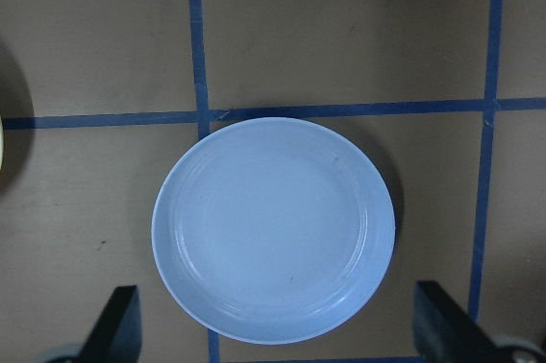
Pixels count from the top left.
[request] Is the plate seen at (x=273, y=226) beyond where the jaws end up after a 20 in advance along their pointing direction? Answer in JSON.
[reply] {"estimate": false}
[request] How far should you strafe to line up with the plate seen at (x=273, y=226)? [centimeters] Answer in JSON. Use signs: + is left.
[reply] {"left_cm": -1.6}
